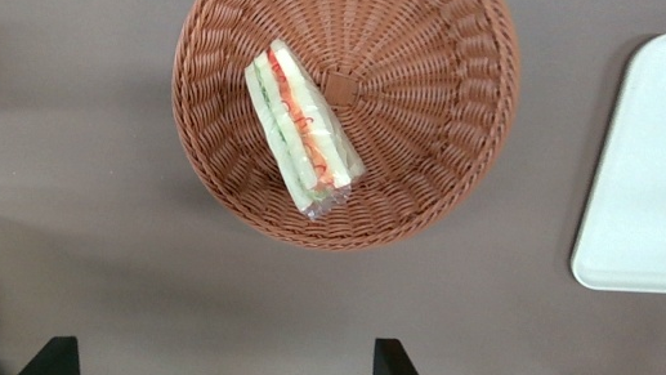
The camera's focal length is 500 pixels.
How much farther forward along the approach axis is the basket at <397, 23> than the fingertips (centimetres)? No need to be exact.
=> 30
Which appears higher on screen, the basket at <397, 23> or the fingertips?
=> the basket at <397, 23>
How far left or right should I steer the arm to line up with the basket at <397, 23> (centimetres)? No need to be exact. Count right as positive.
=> +13
